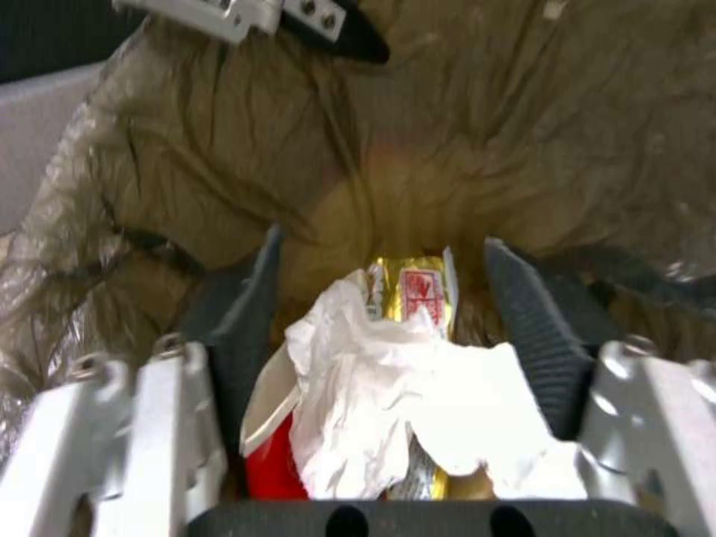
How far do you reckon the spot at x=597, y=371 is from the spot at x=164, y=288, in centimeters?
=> 18.1
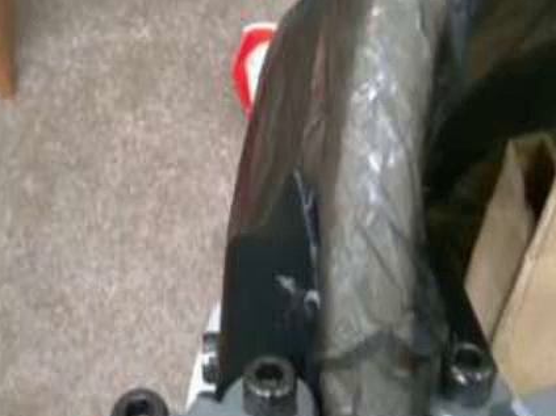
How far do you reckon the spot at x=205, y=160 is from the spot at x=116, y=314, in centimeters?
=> 13.9
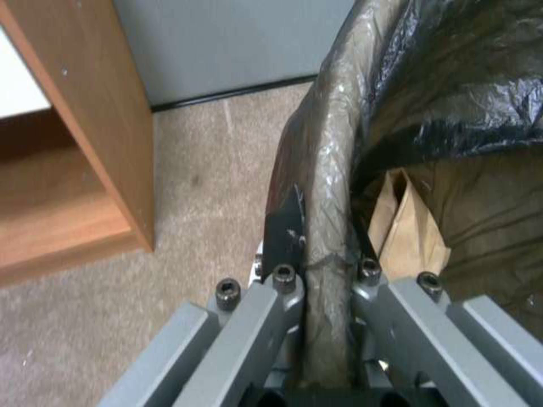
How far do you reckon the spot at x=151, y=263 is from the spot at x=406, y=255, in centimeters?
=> 44.9
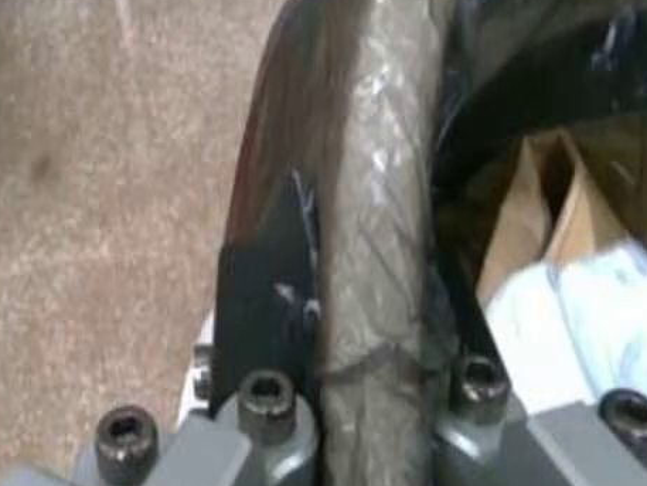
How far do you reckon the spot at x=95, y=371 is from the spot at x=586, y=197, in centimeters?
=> 36.8
